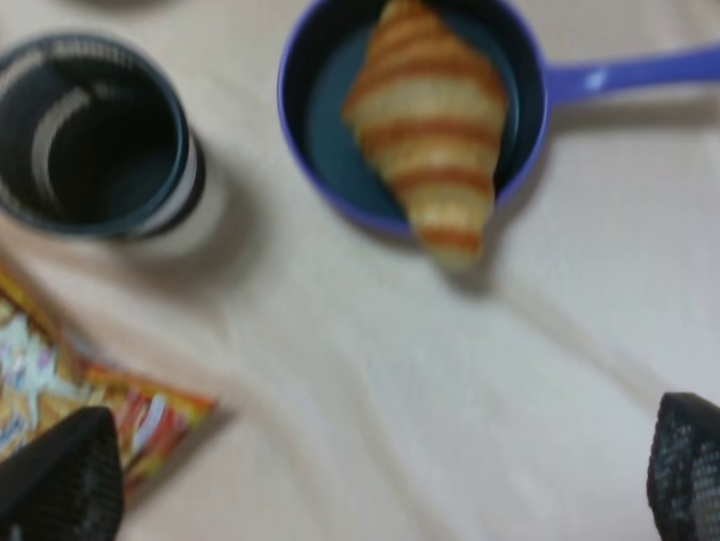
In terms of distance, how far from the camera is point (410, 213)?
0.348 metres

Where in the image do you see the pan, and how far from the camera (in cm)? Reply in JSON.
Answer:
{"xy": [302, 123], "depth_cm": 39.3}

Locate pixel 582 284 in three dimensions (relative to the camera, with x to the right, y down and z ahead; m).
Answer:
(0.132, 0.008, 0.415)

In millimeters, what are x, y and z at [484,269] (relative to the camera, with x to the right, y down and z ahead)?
(73, 0, 409)

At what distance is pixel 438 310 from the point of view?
1.333ft

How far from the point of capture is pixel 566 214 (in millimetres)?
414

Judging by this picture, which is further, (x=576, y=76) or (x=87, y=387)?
(x=576, y=76)

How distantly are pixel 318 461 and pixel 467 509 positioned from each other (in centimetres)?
9.2

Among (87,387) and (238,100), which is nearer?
(87,387)

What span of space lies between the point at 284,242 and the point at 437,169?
4.21 inches

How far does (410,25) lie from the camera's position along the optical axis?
0.341 meters

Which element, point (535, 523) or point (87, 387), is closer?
point (87, 387)

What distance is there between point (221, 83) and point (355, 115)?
0.089 metres

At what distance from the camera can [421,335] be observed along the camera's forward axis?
0.405m

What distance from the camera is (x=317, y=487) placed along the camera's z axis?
0.400m

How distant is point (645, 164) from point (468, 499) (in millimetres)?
224

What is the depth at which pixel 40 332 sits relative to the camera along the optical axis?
344 millimetres

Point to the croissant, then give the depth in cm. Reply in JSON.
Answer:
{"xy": [427, 135], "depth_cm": 33.4}

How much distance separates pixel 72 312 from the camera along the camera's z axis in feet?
1.268
